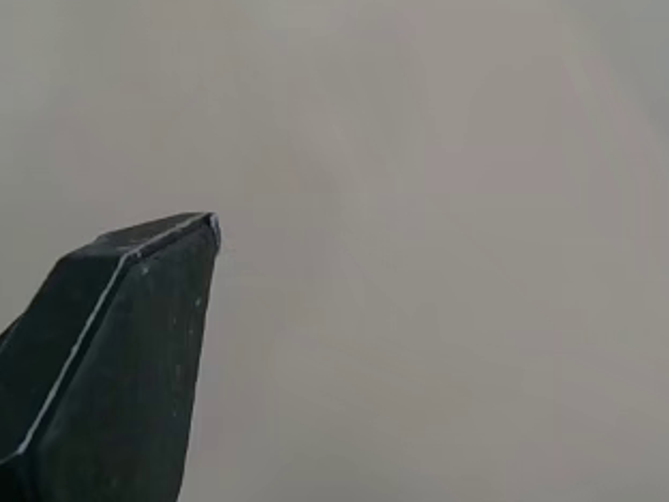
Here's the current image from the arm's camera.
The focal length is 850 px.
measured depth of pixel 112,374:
7 cm
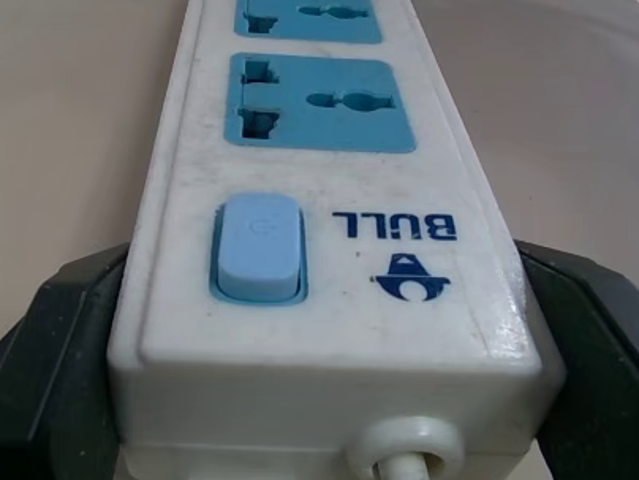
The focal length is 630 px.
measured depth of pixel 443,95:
12 cm
